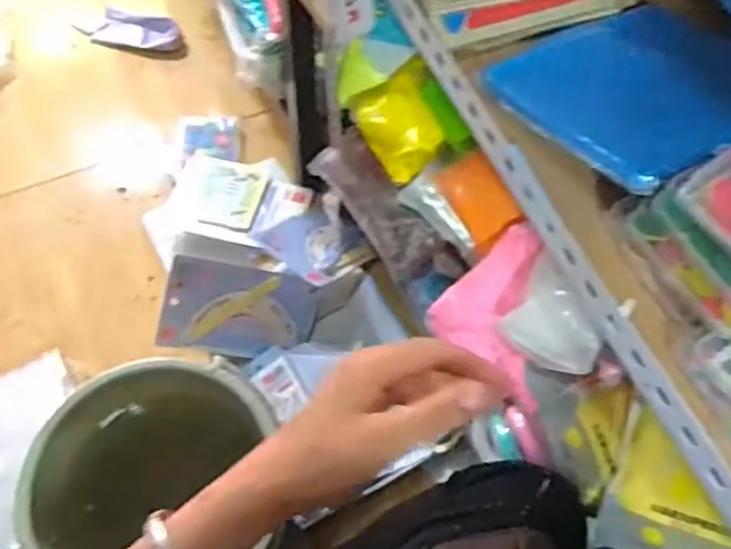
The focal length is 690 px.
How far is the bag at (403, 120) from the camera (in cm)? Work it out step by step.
Endpoints: (359, 93), (415, 176)
Actual span ≈ 11.6 cm
Apparent span = sqrt((415 - 359)^2 + (176 - 93)^2) = 100 px
Distance from the camera = focal length * actual span / apparent span = 690 * 11.6 / 100 = 80.0 cm
